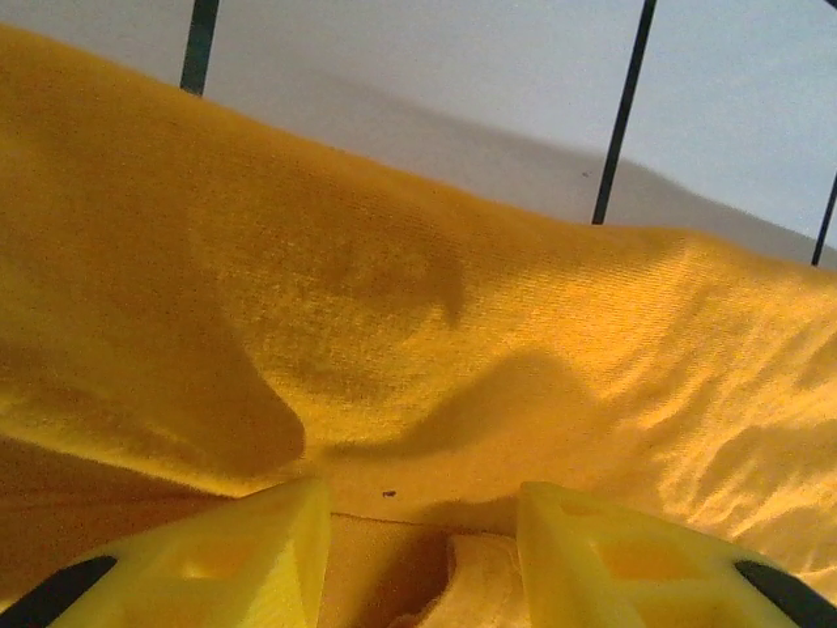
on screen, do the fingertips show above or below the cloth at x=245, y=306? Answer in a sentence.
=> In the photo, the fingertips are below the cloth at x=245, y=306.
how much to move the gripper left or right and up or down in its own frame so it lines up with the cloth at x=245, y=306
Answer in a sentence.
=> In gripper coordinates, pointing the fingers straight at the cloth at x=245, y=306 calls for a shift of 2.9 cm to the left and 3.7 cm up.
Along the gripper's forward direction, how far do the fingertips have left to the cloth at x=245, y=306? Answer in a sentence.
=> Moving straight along its axis, the tool tip reaches the level of the cloth at x=245, y=306 after 0.6 cm.
